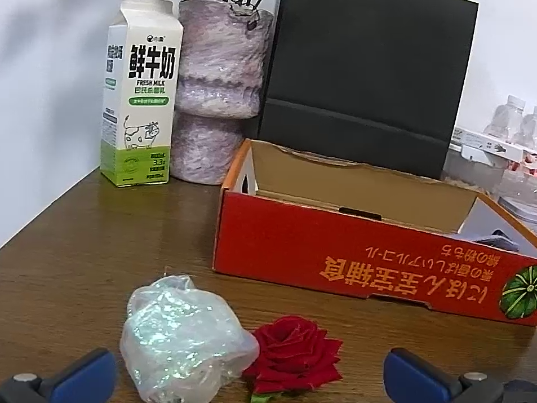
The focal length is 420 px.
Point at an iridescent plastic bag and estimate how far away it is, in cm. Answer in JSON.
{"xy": [185, 344], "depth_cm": 18.5}
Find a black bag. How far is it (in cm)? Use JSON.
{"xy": [369, 54], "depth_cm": 48.1}
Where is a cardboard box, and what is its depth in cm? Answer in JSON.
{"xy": [301, 220], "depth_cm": 31.6}
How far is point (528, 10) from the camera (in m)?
0.52
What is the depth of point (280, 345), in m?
0.22
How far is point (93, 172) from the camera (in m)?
0.53
